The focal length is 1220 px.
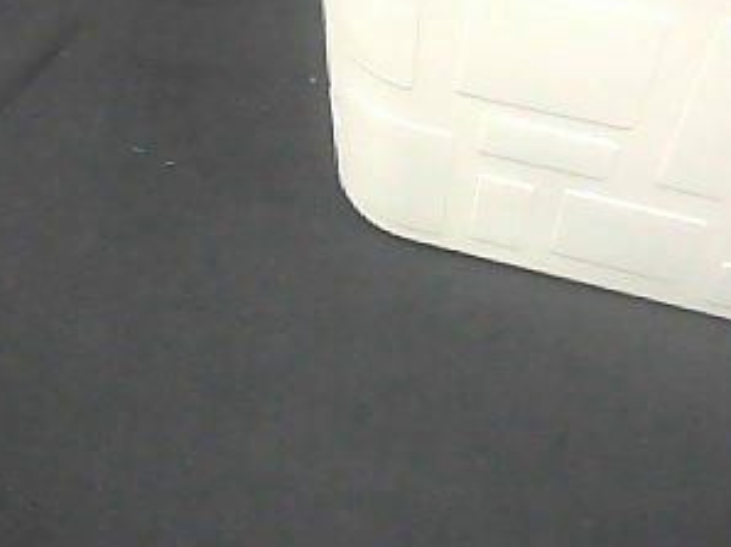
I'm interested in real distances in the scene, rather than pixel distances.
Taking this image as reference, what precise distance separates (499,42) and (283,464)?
0.133m

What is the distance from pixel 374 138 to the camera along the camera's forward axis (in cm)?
35.2

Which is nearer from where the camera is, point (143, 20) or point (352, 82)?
point (352, 82)

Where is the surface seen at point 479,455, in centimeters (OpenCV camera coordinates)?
(3.2, 5.2, 35.1)

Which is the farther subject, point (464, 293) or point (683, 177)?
point (464, 293)

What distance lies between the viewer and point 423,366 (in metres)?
0.366

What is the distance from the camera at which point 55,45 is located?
1.429 feet

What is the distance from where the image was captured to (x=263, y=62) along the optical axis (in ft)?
1.424

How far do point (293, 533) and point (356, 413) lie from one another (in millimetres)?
41

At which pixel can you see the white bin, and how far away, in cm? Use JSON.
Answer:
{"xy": [702, 69], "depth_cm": 28.7}

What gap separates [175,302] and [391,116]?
0.093 meters

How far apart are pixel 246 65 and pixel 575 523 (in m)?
0.197

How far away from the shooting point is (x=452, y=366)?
0.367 metres

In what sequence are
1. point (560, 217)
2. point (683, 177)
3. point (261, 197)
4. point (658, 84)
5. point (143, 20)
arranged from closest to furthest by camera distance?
point (658, 84) < point (683, 177) < point (560, 217) < point (261, 197) < point (143, 20)

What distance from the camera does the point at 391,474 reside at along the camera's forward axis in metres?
0.346

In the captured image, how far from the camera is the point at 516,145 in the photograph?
1.084 feet

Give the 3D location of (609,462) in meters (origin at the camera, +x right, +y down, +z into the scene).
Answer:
(0.069, 0.054, 0.351)

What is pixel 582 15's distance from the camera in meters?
0.282
